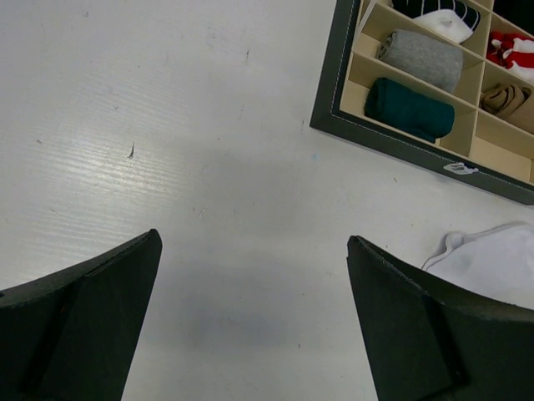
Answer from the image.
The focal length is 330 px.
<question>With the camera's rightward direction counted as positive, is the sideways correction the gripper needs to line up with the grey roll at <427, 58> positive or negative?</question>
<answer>Positive.</answer>
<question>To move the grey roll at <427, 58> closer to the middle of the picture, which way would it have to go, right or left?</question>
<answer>Left.</answer>
